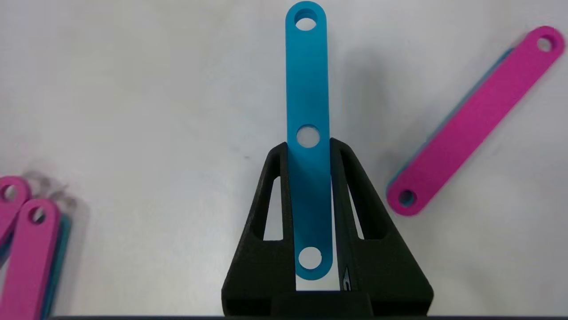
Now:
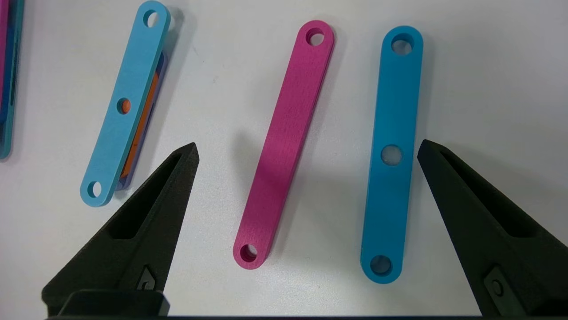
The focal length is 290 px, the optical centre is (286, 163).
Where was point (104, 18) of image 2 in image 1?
[181, 273]
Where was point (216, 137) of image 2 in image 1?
out of view
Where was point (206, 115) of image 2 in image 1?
out of view
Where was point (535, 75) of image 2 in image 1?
out of view
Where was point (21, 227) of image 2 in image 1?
out of view
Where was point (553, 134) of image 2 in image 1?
out of view
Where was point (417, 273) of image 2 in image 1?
out of view
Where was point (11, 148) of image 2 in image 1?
out of view
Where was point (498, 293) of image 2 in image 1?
on the gripper
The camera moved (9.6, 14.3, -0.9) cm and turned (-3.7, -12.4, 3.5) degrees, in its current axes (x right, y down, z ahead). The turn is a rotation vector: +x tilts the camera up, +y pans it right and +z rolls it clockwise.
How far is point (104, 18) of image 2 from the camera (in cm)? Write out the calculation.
In image 1: (181, 273)
Lens distortion: small
Corrected for the turn = (181, 273) rotated by (3.7, 12.4, -3.5) degrees = (255, 251)
Disparity in y = 251 - 18 = 233 px
Pixels from centre = 251 - 163 = 88 px
Depth = (focal length * move down - pixels from centre * move ahead) / disparity = (290 * 14.3 - 88 * (-0.9)) / 233 = (4147 - (-79.2)) / 233 = 4226.2 / 233 = 18.1 cm
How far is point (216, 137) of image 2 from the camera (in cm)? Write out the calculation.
In image 1: out of view, so can't triangulate
Depth: about 16.0 cm
